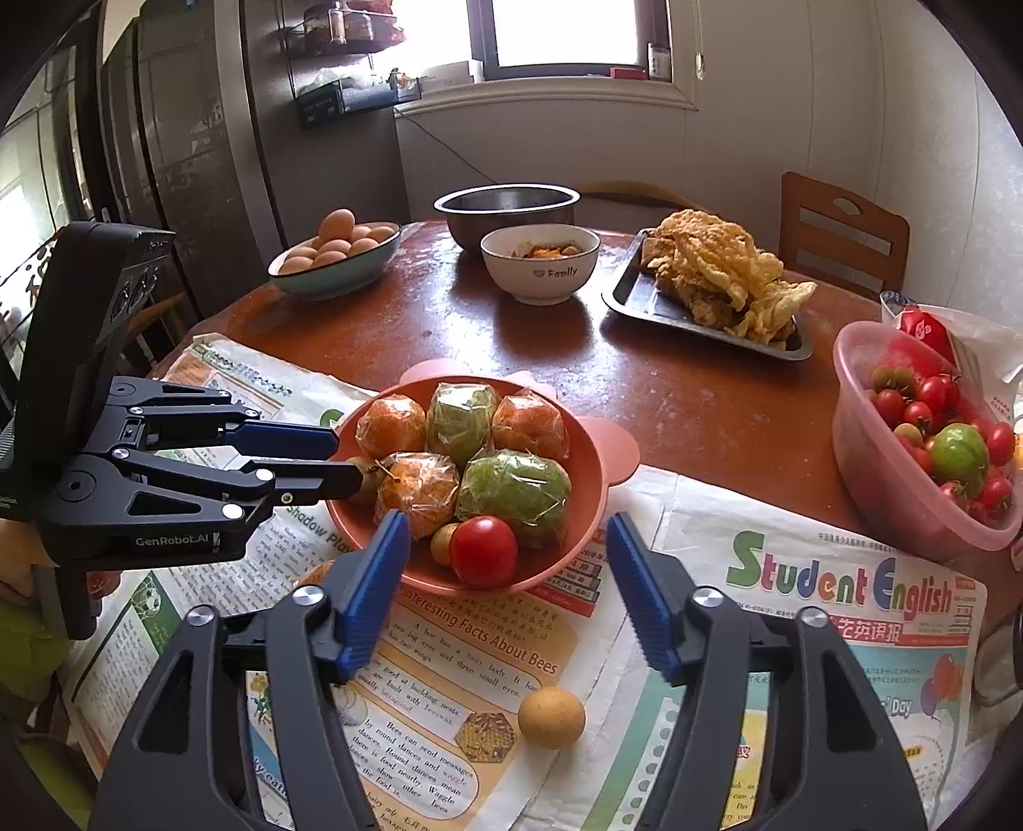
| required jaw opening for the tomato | 1 inch |
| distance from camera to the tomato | 6 inches |
